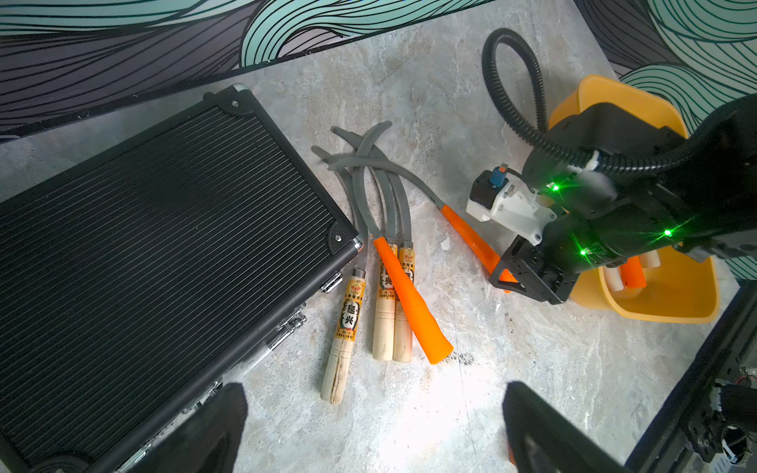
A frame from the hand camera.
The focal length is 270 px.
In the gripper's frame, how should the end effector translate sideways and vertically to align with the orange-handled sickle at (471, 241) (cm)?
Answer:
You'd move 13.7 cm right and 8.0 cm down.
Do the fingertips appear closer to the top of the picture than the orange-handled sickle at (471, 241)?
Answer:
No.
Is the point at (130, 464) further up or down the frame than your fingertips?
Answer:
The point at (130, 464) is further down in the frame.
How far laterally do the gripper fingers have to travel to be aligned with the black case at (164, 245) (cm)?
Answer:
Close to 17.9 cm left.
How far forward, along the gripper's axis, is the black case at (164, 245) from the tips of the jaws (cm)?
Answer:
Estimated 13.9 cm.
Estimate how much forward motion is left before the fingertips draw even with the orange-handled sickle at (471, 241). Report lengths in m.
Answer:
Roughly 0.268 m ahead of the tips.
